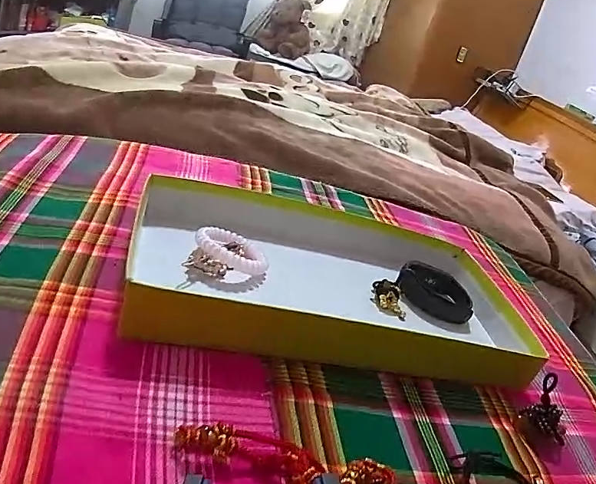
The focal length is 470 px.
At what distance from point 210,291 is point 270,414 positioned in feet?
0.309

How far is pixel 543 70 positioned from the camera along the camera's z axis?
2078 mm

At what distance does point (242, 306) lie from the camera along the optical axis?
0.221 meters

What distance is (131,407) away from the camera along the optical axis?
0.184 meters

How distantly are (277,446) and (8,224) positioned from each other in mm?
231

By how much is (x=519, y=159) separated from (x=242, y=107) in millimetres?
1174

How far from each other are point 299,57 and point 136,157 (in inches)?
98.57

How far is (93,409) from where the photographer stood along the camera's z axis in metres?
0.176

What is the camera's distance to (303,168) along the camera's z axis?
83.5cm

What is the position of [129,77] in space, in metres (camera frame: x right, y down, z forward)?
(-0.348, -0.375, 0.937)

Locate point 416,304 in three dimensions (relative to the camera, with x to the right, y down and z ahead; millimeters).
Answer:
(88, 44, 344)

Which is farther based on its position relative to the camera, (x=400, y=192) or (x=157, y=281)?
(x=400, y=192)

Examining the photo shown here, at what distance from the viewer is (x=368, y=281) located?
0.357m

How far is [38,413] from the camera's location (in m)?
0.163

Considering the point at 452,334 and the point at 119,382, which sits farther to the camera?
the point at 452,334

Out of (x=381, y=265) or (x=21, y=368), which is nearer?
(x=21, y=368)

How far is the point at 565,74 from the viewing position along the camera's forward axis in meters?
1.922

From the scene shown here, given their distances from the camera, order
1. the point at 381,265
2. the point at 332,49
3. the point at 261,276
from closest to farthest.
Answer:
1. the point at 261,276
2. the point at 381,265
3. the point at 332,49

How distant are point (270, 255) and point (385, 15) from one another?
2856mm

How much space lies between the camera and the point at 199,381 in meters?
0.211

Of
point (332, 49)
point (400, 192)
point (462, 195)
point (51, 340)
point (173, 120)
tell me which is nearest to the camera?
point (51, 340)

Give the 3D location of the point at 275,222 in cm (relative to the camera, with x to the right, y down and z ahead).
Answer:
(-1.7, -1.6, 36.7)

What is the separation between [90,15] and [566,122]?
2.386 m
